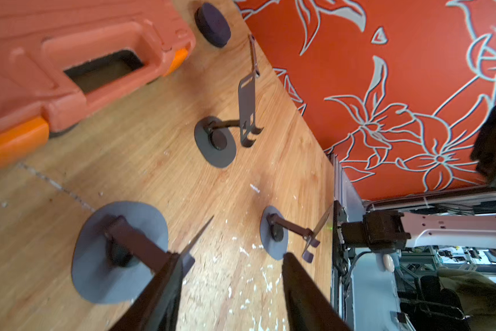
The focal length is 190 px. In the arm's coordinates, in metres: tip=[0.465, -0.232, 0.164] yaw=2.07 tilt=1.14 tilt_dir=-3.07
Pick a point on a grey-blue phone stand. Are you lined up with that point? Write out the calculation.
Grey-blue phone stand: at (119, 248)
Spot straight below the gripper: (134, 265)
Gap right in the image ≈ -0.017 m
Gap up in the image ≈ 0.014 m
Image right, in the arm's axes = (cos(yaw), sin(yaw)) = (cos(2.07), sin(2.07)) = (-0.479, 0.878)
Image up, in the arm's axes = (-sin(yaw), cos(yaw)) = (-0.878, -0.479)
Move = gap right × image right + gap up × image up = -0.017 × (-0.479, 0.878) + 0.014 × (-0.878, -0.479) = (-0.004, -0.022) m
Target = tip + move = (0.465, -0.232) + (-0.004, -0.022) = (0.461, -0.254) m
Distance to move = √((-0.004)² + (-0.022)²) = 0.022 m
Lined up (within 0.02 m)? 0.022 ≥ 0.02, so no
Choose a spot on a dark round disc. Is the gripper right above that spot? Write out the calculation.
Dark round disc: at (211, 25)
Spot straight below the gripper: (134, 265)
Gap right in the image ≈ 0.048 m
Gap up in the image ≈ 0.392 m
Image right, in the arm's axes = (cos(yaw), sin(yaw)) = (cos(2.07), sin(2.07)) = (-0.479, 0.878)
Image up, in the arm's axes = (-sin(yaw), cos(yaw)) = (-0.878, -0.479)
Move = gap right × image right + gap up × image up = 0.048 × (-0.479, 0.878) + 0.392 × (-0.878, -0.479) = (-0.367, -0.146) m
Target = tip + move = (0.465, -0.232) + (-0.367, -0.146) = (0.098, -0.378) m
Distance to move = √((-0.367)² + (-0.146)²) = 0.395 m
Lined up (within 0.02 m)? 0.395 ≥ 0.02, so no
